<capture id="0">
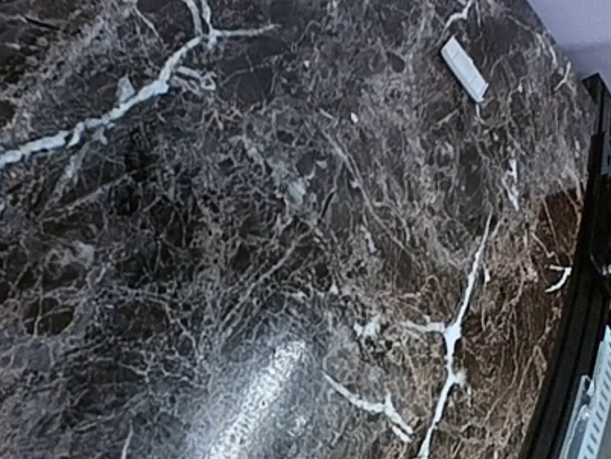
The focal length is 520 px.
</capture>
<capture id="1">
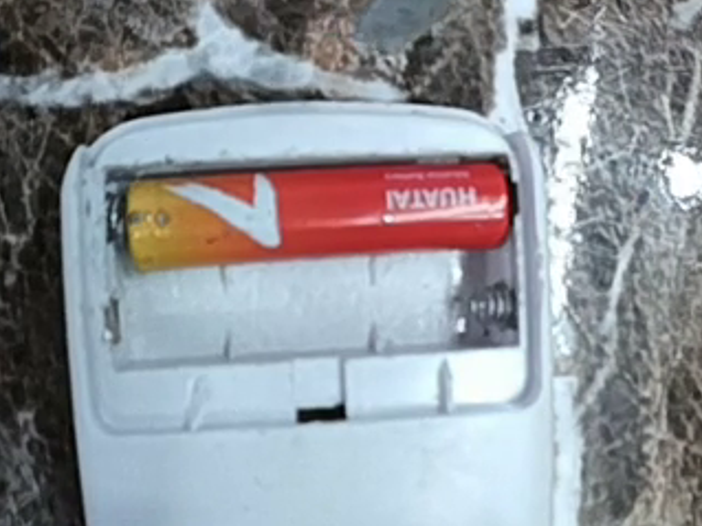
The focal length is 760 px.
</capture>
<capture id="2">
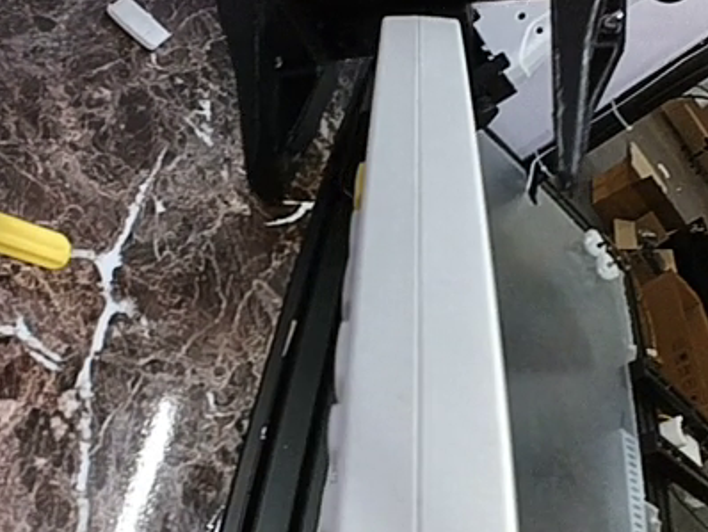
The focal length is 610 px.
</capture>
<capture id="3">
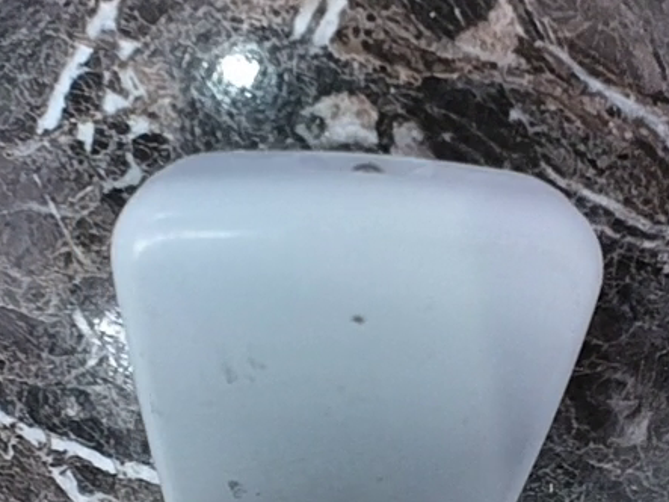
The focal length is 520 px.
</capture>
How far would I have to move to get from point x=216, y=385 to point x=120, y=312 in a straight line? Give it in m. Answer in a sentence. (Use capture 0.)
Point x=216, y=385 and point x=120, y=312 sit about 0.051 m from each other.
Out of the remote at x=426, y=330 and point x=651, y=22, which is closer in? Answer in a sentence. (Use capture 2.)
Comparing the remote at x=426, y=330 and point x=651, y=22, the smaller distance from the camera belongs to the remote at x=426, y=330.
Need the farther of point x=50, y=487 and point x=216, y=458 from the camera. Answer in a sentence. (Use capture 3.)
In terms of distance to the camera, between point x=50, y=487 and point x=216, y=458 the larger belongs to point x=50, y=487.
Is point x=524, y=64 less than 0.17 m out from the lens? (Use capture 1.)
Yes
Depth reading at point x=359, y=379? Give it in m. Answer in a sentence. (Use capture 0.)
Along the camera's viewing axis, point x=359, y=379 is 0.255 m out.
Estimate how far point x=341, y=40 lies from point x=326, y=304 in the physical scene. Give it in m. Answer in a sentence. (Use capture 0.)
The vector from point x=326, y=304 to point x=341, y=40 has a length of 0.161 m.
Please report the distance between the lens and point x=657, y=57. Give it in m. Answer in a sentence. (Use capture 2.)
The depth of point x=657, y=57 is 0.653 m.
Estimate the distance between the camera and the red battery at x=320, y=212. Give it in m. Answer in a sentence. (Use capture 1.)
The distance between the lens and the red battery at x=320, y=212 is 0.082 m.
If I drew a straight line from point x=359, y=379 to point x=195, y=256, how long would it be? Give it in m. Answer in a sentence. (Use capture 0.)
The distance from point x=359, y=379 to point x=195, y=256 is 0.105 m.
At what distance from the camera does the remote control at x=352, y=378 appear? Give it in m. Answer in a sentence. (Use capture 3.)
The remote control at x=352, y=378 is at a depth of 0.054 m.
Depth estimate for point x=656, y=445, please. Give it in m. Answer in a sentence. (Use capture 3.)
As far as I can tell, point x=656, y=445 is 0.098 m from the camera.
